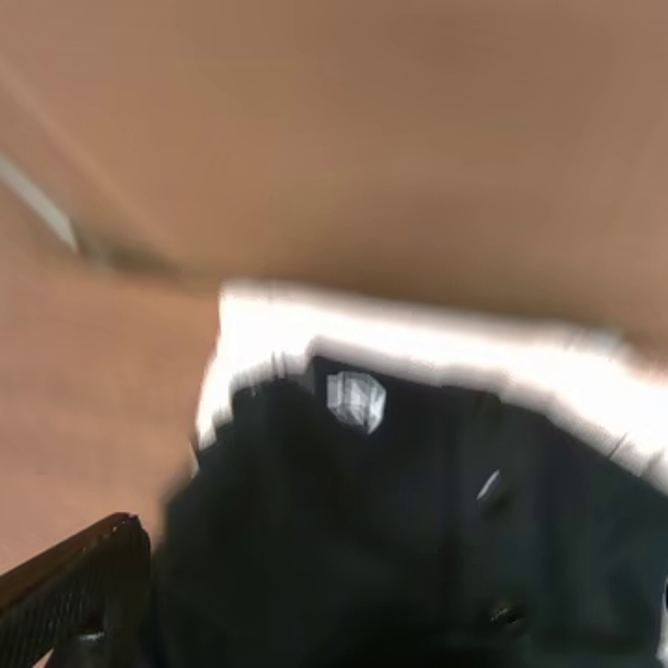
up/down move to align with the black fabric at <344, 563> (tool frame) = down by 4 inches
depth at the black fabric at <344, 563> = 9 inches
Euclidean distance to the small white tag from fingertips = 7 inches
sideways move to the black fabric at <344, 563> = left by 1 inch
